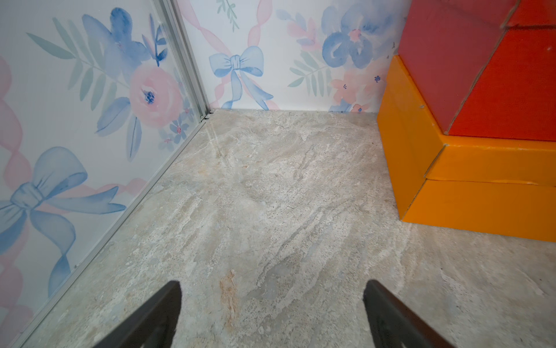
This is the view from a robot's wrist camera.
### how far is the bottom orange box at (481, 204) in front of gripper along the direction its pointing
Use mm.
108

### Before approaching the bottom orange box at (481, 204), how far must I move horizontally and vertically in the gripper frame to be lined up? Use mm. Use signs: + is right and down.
[218, 29]

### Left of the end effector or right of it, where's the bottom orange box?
right

